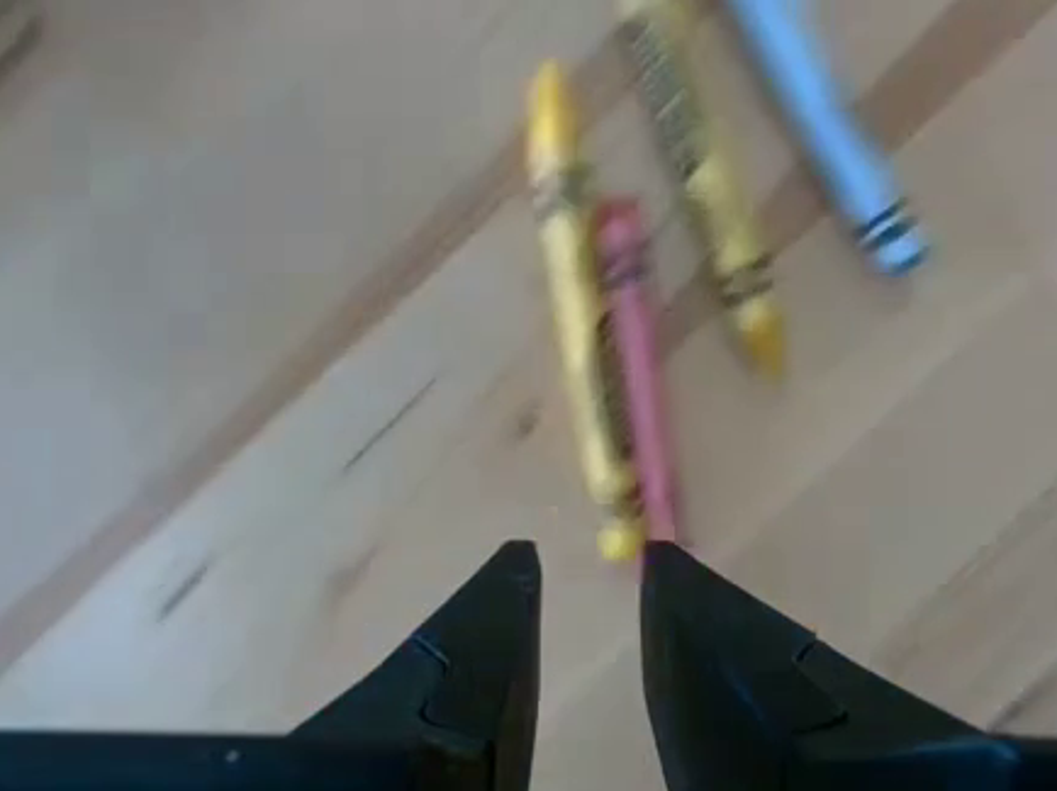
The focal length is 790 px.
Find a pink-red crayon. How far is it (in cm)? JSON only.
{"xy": [619, 220], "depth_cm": 14.1}
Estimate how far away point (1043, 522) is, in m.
0.187
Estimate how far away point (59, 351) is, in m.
0.135
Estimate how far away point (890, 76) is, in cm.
15.1
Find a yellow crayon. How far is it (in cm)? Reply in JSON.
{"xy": [558, 186], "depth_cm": 13.8}
